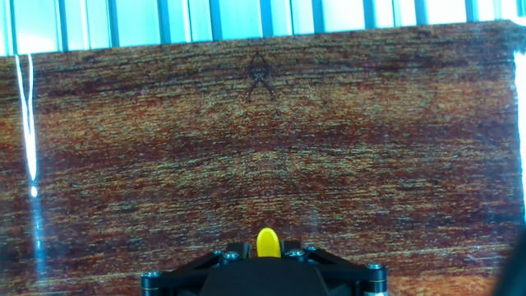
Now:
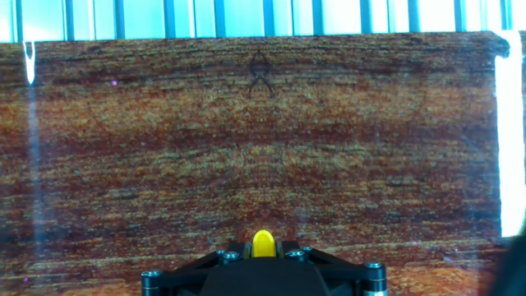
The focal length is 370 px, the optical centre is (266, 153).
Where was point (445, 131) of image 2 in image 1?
[459, 128]
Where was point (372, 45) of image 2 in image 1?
[377, 41]
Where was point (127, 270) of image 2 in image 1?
[130, 286]
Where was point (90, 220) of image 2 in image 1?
[91, 235]
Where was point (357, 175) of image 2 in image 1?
[366, 179]
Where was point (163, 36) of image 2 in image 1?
[159, 42]
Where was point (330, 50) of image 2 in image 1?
[332, 48]
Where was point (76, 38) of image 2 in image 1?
[70, 48]
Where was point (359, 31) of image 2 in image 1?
[363, 27]
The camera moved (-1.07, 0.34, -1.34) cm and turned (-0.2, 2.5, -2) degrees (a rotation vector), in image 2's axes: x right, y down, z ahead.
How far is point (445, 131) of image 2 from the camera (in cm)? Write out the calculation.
In image 1: (459, 128)
Lens distortion: small
With the camera's turn undone = (459, 128) rotated by (0.2, -2.5, 2) degrees = (440, 134)
Shift in x = 440 − 445 = -5 px, too small to triangulate
Depth by eye ≈ 30.3 cm
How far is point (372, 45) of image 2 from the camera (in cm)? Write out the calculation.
In image 1: (377, 41)
Lens distortion: small
With the camera's turn undone = (377, 41) rotated by (0.2, -2.5, 2) degrees = (364, 45)
Shift in x = 364 − 372 = -8 px, too small to triangulate
Depth by eye ≈ 29.9 cm
